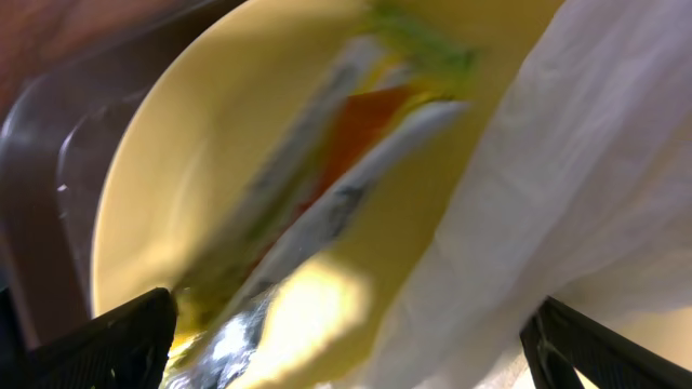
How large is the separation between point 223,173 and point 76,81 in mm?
78

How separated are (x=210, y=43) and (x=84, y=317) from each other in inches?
4.98

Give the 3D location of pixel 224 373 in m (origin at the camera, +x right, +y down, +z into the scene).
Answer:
(-0.040, 0.061, 0.118)

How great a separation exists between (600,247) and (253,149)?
9.9 cm

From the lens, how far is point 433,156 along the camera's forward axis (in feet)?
0.331

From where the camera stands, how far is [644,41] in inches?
3.21

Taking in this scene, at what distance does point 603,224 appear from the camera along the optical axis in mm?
89

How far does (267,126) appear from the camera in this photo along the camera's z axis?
105mm

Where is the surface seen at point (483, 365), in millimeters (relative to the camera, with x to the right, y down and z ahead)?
(40, 49, 100)

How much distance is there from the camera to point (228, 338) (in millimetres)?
113

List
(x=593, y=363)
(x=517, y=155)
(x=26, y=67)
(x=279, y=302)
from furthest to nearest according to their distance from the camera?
(x=26, y=67), (x=279, y=302), (x=517, y=155), (x=593, y=363)

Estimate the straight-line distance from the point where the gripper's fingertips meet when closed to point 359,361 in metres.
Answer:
0.027

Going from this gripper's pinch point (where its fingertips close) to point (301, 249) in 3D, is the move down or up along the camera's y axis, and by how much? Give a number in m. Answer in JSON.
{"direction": "up", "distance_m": 0.018}

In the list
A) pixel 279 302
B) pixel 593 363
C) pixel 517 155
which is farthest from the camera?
pixel 279 302

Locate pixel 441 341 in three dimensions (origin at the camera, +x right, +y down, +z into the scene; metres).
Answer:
(0.028, 0.042, 0.098)

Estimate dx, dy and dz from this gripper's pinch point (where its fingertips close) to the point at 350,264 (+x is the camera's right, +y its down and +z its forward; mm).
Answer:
(3, -13, 15)

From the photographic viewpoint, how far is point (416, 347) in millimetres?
101

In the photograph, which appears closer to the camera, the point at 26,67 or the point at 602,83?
the point at 602,83

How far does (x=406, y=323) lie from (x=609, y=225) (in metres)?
0.060

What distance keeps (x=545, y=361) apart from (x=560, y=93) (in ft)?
0.215

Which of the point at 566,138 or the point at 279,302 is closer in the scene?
the point at 566,138

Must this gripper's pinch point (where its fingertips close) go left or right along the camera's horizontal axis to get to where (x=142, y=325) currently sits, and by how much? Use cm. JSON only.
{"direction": "left", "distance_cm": 4.8}

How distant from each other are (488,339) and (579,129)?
2.35 inches

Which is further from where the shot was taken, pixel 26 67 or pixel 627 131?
pixel 26 67

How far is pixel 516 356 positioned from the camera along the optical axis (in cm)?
9.9

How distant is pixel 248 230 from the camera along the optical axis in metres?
0.110

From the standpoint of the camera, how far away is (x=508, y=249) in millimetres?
90
